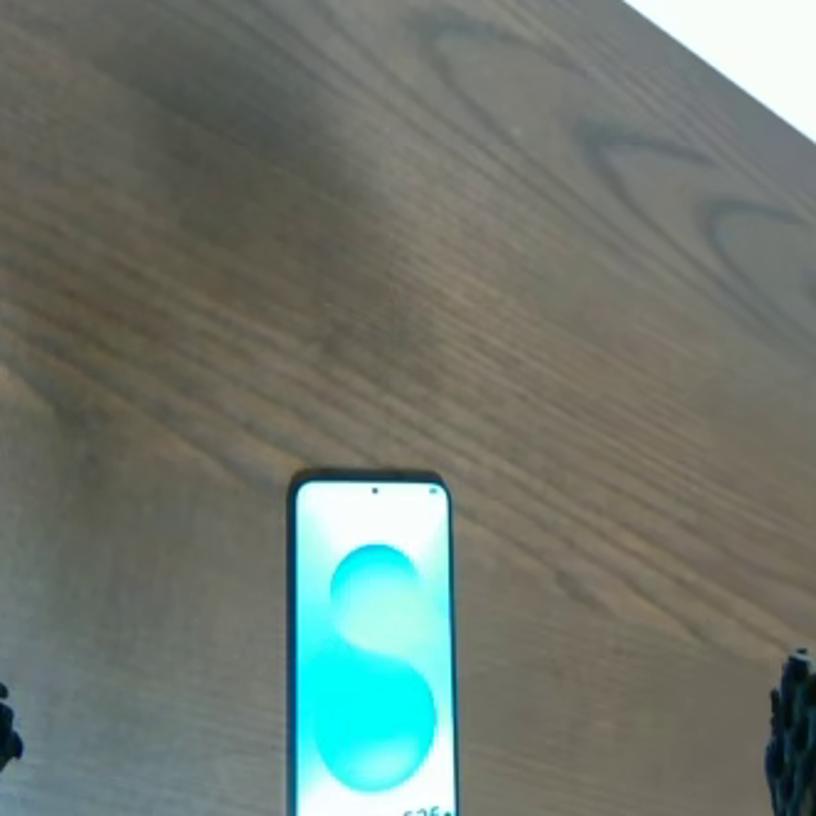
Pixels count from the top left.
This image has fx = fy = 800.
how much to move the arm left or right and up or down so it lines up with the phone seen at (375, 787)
8 mm to the left, 204 mm down

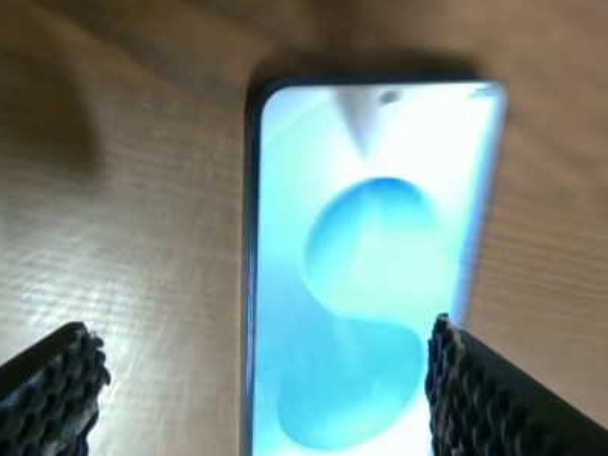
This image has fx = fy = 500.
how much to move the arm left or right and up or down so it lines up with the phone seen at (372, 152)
29 mm to the right, 19 mm up

